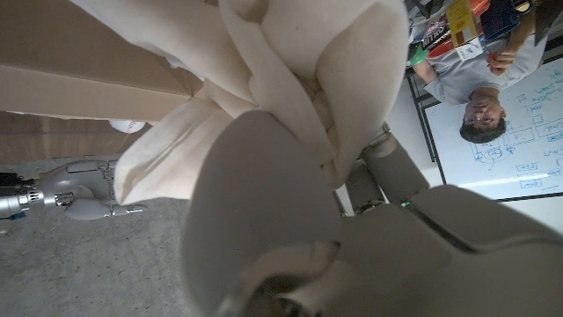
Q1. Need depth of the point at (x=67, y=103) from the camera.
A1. Roughly 253 millimetres

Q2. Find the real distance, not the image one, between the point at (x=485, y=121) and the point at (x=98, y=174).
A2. Roughly 1765 millimetres

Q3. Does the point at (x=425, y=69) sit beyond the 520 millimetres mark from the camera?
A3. Yep

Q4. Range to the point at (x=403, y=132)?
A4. Roughly 1792 millimetres

